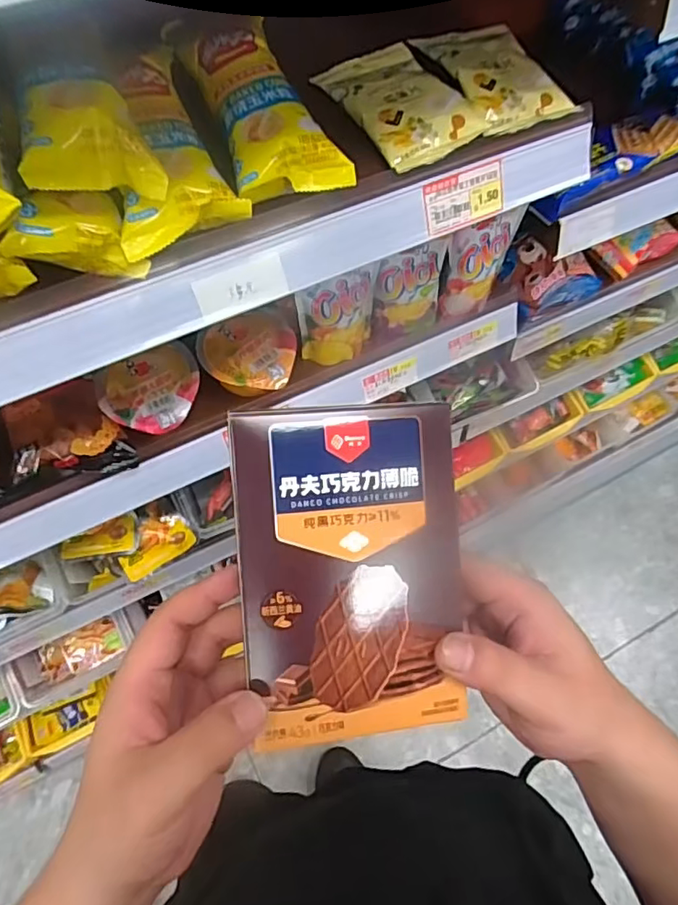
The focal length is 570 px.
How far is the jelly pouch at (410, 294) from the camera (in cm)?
55.7
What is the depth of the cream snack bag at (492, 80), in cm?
46.6
